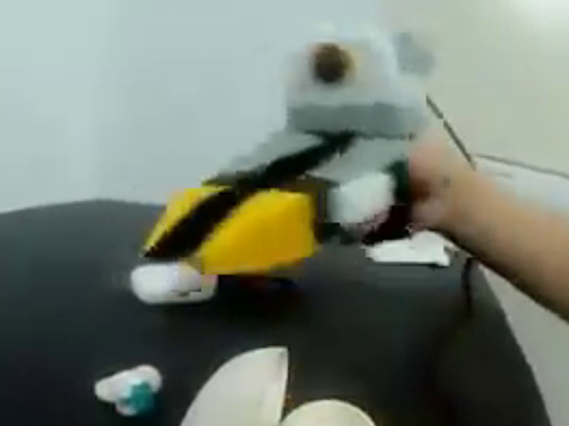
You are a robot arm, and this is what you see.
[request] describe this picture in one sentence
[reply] A person's hand holds a blurry grey, yellow and black soft-looking toy over a dark tabletop with a few small white items on it.
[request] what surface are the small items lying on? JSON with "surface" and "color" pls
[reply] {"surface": "table", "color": "black"}
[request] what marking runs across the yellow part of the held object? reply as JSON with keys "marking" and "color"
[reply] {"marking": "diagonal stripe", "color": "black"}
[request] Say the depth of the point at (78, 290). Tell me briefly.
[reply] The depth is 307 millimetres.
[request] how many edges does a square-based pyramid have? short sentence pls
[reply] A square-based pyramid has 8 edges.
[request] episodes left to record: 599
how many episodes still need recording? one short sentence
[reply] There are 599 episodes left to record.
